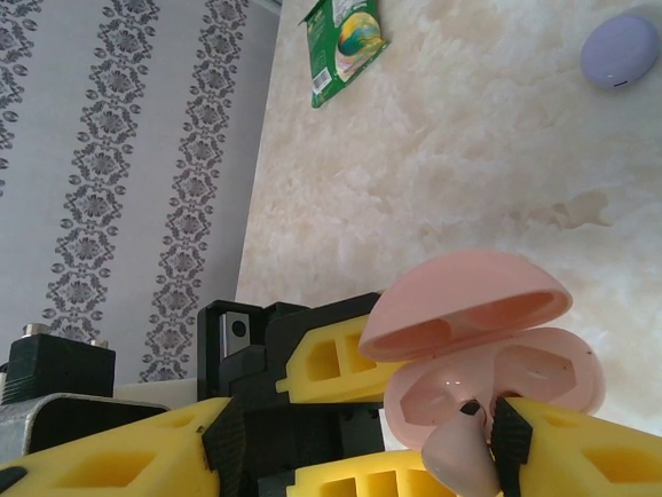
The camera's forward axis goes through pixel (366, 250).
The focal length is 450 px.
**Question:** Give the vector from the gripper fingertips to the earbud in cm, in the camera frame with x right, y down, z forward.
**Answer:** [1.8, 0.5, -0.8]

